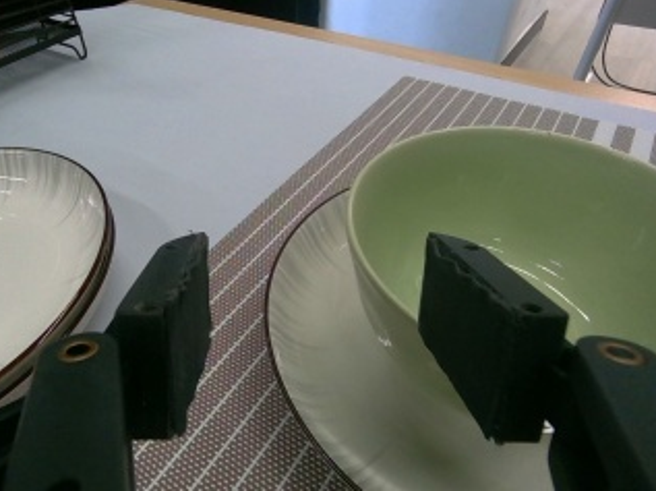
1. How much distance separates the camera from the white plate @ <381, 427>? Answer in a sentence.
Judging by eye, the white plate @ <381, 427> is 0.163 metres from the camera.
